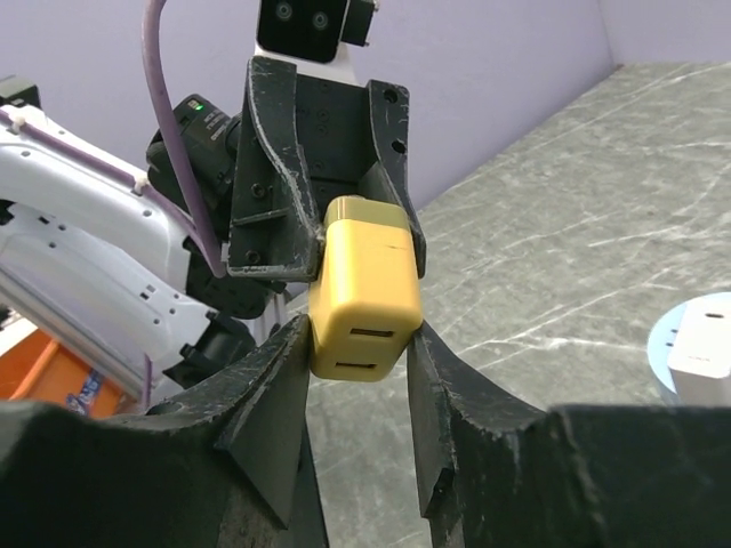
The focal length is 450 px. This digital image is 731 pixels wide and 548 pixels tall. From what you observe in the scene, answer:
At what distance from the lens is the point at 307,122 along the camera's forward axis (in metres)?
0.214

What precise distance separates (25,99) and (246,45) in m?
0.352

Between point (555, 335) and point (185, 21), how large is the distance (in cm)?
60.8

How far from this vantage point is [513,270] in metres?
0.513

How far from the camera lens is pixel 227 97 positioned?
2.130 ft

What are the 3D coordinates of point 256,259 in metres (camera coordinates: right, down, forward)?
(-0.050, -0.005, 0.192)

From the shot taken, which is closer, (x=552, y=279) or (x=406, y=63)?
(x=552, y=279)

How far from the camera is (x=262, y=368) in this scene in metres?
0.098

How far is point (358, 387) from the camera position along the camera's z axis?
50.6 centimetres

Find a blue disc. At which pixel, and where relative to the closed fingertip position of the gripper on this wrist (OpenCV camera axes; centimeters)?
(661, 343), offset (21.2, 3.3, 17.1)

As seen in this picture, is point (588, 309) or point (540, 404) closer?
point (540, 404)

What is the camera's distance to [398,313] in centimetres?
12.4

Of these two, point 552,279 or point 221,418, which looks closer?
point 221,418

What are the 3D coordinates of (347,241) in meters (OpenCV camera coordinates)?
(-0.008, -0.009, 0.131)

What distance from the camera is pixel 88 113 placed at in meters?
0.613

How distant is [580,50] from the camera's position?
2.528ft

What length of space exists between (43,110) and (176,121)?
49.2 cm

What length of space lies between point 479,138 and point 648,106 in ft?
0.851
